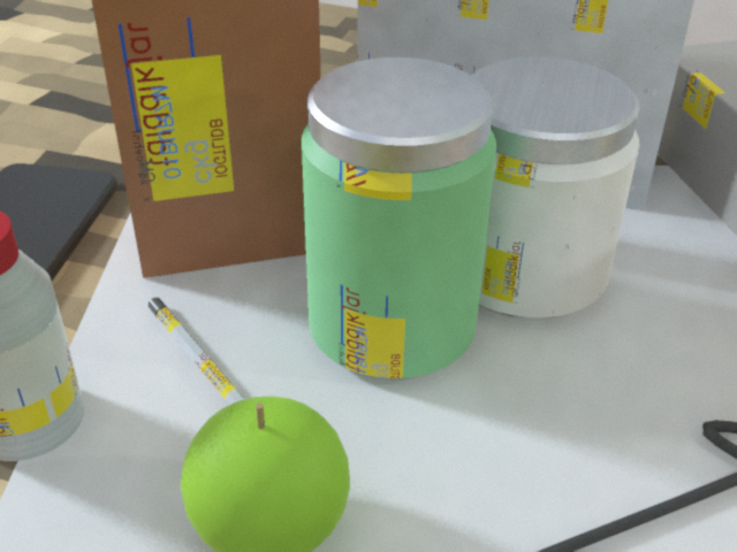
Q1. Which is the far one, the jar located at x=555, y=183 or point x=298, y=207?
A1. point x=298, y=207

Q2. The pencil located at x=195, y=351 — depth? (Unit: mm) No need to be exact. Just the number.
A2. 405

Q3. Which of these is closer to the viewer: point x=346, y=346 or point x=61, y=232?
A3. point x=346, y=346

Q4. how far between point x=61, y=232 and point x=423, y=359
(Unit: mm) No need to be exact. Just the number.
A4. 213

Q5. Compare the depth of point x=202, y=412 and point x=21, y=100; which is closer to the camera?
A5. point x=202, y=412

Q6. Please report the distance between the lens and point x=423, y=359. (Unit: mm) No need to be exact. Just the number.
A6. 389

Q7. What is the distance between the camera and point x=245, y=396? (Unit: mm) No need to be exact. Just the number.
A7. 392

